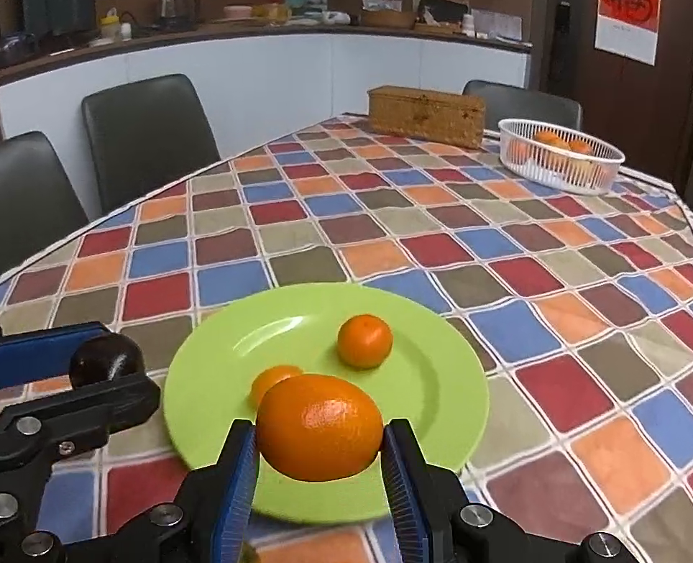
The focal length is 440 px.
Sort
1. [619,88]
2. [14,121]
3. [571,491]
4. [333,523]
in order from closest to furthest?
[333,523] < [571,491] < [14,121] < [619,88]

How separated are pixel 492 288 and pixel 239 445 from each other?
1.230 ft

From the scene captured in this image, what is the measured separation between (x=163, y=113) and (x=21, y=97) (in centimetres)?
40.2

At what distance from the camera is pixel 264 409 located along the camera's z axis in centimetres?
11.5

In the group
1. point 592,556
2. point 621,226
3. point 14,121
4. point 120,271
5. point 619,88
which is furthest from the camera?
point 619,88

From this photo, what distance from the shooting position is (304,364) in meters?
0.323

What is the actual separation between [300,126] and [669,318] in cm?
169.1

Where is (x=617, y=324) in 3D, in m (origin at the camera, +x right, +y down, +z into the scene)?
(0.276, 0.039, 0.388)

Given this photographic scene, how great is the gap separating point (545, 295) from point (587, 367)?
0.106 meters

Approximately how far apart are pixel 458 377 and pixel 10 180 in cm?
88.9

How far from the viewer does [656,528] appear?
0.202m

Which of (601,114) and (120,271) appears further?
(601,114)

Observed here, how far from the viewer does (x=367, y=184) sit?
0.662 meters

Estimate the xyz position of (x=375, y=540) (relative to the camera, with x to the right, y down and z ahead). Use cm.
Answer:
(1.8, 14.0, 21.2)

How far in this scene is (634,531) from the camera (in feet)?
0.669

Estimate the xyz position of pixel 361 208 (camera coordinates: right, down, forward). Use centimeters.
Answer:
(2.0, -9.6, 58.1)

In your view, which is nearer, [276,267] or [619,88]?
[276,267]

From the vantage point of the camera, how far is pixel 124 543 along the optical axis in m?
0.061

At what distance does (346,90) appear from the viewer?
6.535 feet

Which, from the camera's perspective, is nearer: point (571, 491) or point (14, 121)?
point (571, 491)

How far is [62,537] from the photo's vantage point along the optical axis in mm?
188

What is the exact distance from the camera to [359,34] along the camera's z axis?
1832 millimetres

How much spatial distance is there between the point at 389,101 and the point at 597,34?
166.2 cm
